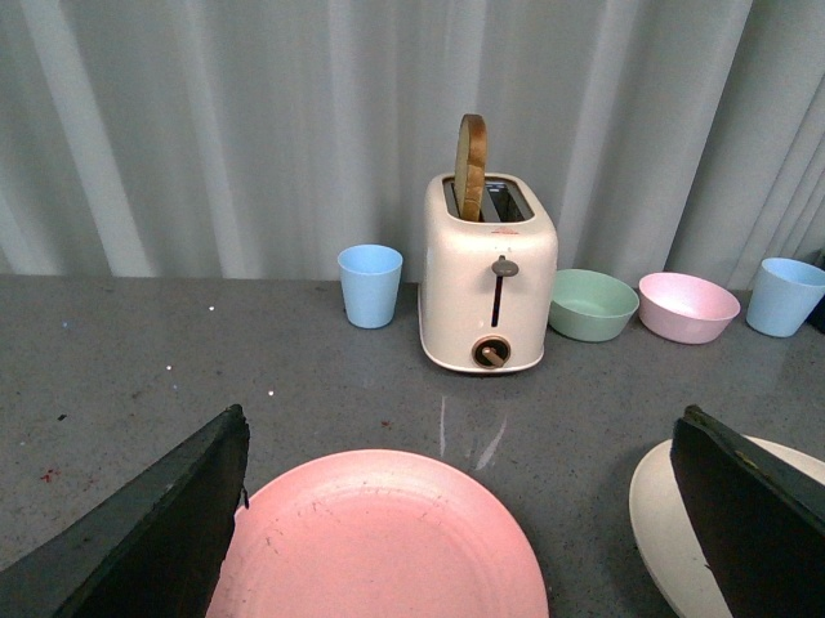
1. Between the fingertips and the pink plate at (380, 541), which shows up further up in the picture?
the fingertips
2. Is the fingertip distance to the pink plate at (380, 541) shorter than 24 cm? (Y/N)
N
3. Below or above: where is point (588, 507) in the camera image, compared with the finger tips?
below
